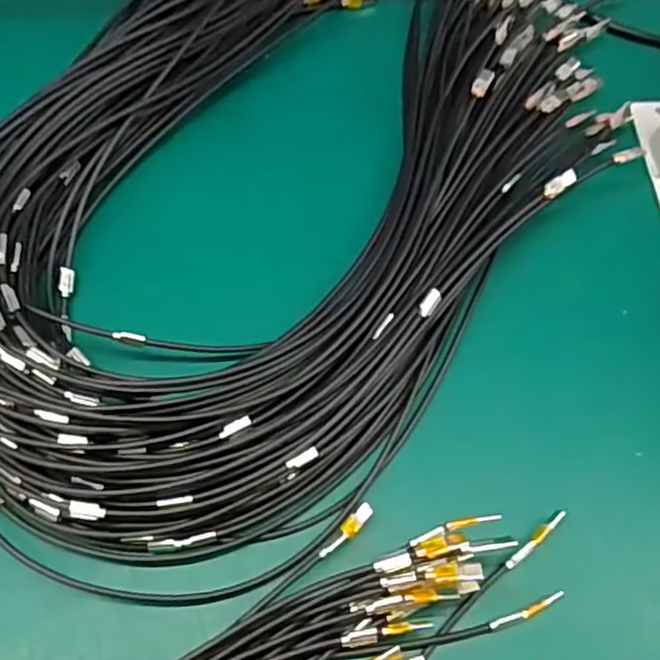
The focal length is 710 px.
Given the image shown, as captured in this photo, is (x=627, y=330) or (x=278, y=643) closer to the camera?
(x=278, y=643)

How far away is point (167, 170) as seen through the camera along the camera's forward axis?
46.3 cm

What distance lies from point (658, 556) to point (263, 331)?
0.256m

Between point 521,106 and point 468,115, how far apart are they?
0.039 metres

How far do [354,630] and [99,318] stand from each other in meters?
0.229

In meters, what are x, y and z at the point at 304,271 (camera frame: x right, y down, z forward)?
(-0.017, -0.036, 0.465)

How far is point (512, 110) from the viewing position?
472mm

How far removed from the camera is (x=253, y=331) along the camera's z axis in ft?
1.469

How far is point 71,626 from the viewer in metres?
0.324

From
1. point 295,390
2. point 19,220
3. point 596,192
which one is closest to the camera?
point 295,390

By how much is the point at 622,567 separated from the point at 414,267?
7.60 inches

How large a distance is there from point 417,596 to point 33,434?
0.199 m

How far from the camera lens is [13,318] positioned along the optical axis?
35.7 centimetres

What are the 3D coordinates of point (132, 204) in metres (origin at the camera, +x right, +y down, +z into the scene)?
(-0.123, -0.076, 0.446)

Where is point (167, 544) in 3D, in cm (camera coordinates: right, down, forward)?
(-8.1, 10.7, 33.8)

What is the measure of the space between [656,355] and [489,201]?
13.2 centimetres

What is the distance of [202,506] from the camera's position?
33.2 cm

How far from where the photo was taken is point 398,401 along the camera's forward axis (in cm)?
37.9

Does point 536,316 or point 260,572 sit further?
point 536,316

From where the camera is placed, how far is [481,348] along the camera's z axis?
0.414m

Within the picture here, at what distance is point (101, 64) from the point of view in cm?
44.6

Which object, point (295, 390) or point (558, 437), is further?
point (558, 437)

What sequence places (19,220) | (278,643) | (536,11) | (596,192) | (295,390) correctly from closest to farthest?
(278,643) < (295,390) < (19,220) < (596,192) < (536,11)
